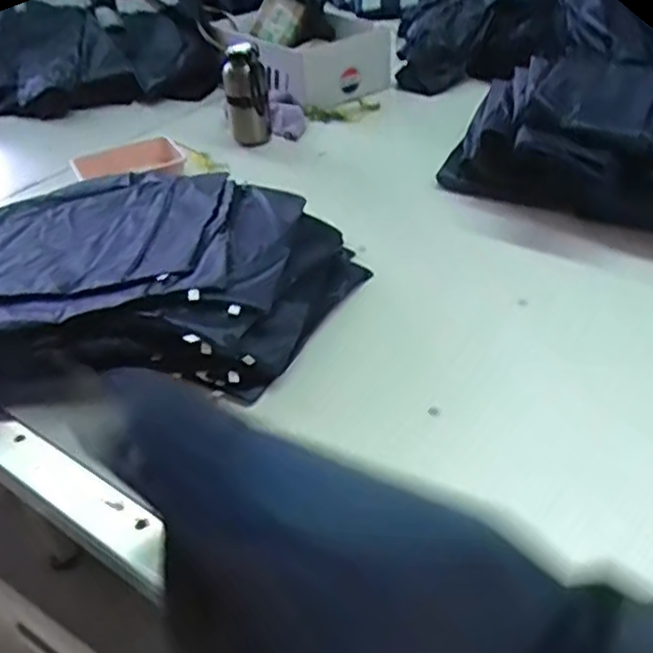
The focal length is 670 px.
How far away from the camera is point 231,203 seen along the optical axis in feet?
2.95

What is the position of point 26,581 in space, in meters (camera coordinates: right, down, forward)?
(-0.635, 0.540, 1.411)

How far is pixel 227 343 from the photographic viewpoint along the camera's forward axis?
69.8 centimetres

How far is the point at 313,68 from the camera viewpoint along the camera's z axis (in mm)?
1407

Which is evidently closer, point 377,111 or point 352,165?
point 352,165

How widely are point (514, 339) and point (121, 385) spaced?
1.447 ft

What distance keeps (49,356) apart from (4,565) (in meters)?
0.92

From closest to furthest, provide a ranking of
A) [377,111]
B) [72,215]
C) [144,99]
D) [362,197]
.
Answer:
[72,215]
[362,197]
[377,111]
[144,99]

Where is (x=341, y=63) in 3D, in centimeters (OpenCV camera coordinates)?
(3.3, -56.0, 142.1)

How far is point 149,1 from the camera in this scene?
178.1 cm

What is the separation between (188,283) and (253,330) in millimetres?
88

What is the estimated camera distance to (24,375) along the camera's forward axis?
2.352ft

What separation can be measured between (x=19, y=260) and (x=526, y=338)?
647 mm

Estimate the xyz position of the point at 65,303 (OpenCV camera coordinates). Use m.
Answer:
(-0.292, -0.026, 0.749)

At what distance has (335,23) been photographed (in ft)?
5.08

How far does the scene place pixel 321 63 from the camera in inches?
55.58

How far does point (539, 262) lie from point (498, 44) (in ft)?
2.21

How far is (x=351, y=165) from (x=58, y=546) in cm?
96.3

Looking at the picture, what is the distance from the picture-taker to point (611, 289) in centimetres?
83.3

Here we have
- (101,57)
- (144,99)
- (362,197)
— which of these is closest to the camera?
(362,197)

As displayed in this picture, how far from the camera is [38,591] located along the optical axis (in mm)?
1432

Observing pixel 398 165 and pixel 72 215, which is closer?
pixel 72 215

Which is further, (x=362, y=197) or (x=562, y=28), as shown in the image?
(x=562, y=28)
